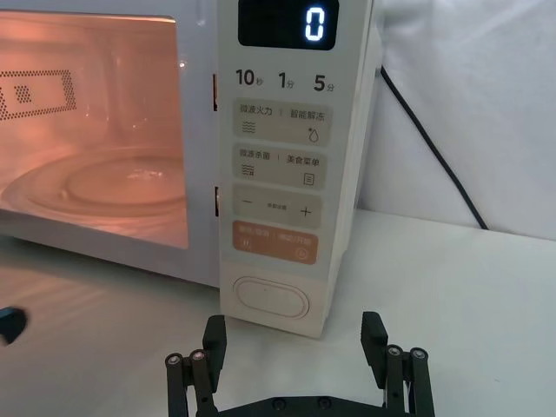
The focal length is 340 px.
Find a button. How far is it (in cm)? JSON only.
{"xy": [272, 298], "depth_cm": 25.1}
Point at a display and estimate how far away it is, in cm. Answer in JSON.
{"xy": [317, 24], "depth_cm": 17.3}
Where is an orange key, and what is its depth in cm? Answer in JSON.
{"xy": [274, 246], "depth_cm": 23.2}
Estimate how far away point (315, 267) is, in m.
0.23
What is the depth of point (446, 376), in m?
0.24
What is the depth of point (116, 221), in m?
0.33
